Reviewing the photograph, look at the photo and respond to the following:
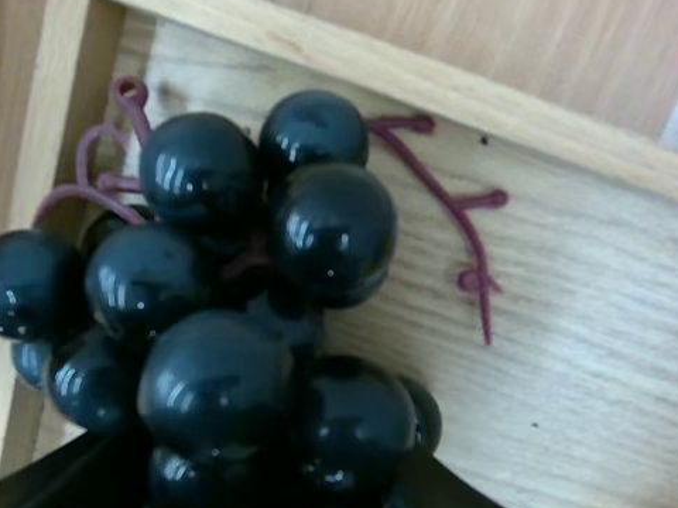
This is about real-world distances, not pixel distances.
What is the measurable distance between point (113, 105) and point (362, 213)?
0.203 feet

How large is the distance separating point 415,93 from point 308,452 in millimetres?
63

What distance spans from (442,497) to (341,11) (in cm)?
9.6

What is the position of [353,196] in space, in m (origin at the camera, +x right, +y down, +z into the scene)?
(0.002, -0.009, 0.085)

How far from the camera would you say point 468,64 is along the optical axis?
117 mm

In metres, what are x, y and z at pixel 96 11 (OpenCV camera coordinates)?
(-0.045, -0.045, 0.101)

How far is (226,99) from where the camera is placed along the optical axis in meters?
0.114

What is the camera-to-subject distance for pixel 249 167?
3.69 inches

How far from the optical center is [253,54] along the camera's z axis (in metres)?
0.111

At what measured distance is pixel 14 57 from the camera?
5.00 inches

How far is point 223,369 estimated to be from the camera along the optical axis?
7.6 centimetres

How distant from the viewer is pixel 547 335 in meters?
0.119

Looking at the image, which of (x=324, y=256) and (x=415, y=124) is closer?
(x=324, y=256)

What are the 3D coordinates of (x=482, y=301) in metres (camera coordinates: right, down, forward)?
(0.031, 0.010, 0.119)

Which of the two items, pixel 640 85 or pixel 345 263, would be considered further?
pixel 640 85

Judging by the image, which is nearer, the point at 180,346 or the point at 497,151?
the point at 180,346

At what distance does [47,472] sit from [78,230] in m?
0.053

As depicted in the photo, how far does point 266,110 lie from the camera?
0.114 metres

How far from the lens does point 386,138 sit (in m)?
0.111
